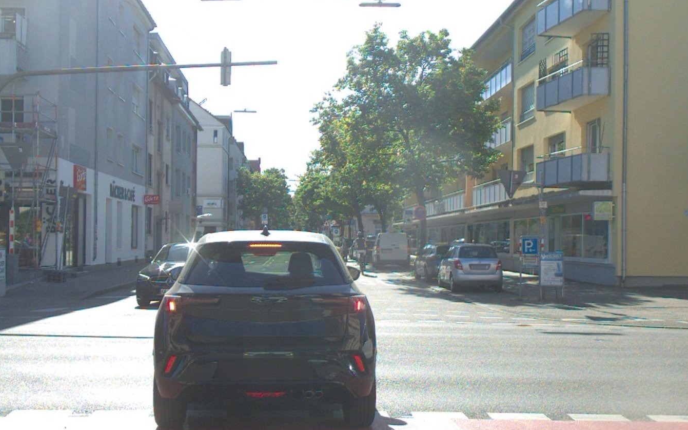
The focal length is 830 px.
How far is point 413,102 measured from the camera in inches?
1368

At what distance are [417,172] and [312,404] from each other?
1238 inches

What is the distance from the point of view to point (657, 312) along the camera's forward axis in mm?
19240

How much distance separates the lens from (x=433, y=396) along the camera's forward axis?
7.95 m

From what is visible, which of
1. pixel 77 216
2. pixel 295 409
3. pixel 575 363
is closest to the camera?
pixel 295 409

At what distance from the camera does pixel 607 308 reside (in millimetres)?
20412

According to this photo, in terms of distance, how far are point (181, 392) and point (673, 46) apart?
26380 mm

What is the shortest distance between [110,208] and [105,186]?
1.87 m

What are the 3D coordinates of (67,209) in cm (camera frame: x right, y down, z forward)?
(-891, -18, 2626)

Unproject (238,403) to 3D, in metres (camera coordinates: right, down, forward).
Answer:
(-0.95, 1.62, 7.43)

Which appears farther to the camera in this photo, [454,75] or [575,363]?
[454,75]

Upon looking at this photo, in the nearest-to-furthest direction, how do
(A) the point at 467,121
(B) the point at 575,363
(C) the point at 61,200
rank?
(B) the point at 575,363, (C) the point at 61,200, (A) the point at 467,121

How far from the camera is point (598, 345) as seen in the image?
39.3 ft

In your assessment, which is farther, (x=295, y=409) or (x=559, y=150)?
(x=559, y=150)

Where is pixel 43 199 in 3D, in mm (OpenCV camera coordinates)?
(-9901, -492, 26868)

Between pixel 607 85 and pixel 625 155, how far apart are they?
7.74ft

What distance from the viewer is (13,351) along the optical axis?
33.6 feet

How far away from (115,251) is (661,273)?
2181cm

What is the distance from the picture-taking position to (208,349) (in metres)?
6.08

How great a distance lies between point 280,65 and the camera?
67.6 feet

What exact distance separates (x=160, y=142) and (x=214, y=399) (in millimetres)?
44488

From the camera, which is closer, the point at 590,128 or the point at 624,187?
the point at 624,187

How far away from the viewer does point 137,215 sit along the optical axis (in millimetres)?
42474
